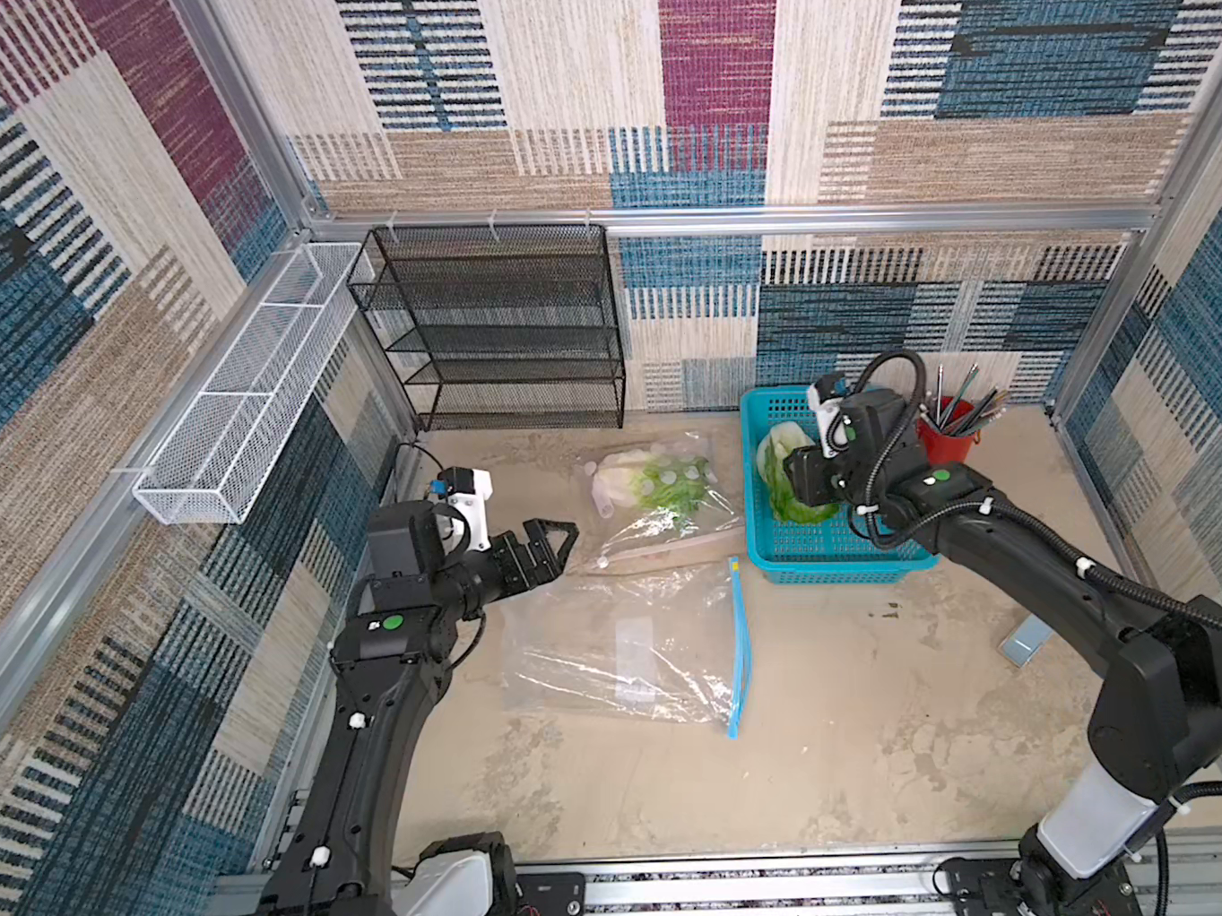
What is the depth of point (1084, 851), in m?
0.616
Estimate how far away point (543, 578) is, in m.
0.705
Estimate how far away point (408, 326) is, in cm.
109.6
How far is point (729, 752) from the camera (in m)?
0.855
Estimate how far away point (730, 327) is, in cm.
113.2
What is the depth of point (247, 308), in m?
0.817
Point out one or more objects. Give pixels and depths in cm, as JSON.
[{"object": "black wire shelf rack", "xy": [472, 321], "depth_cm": 111.4}, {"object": "white wire mesh tray", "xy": [225, 448], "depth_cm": 73.0}, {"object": "aluminium base rail", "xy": [872, 914], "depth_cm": 74.8}]
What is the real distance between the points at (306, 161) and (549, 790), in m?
0.870
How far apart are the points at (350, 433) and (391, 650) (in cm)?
66.5
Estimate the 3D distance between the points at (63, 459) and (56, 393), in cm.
5.8
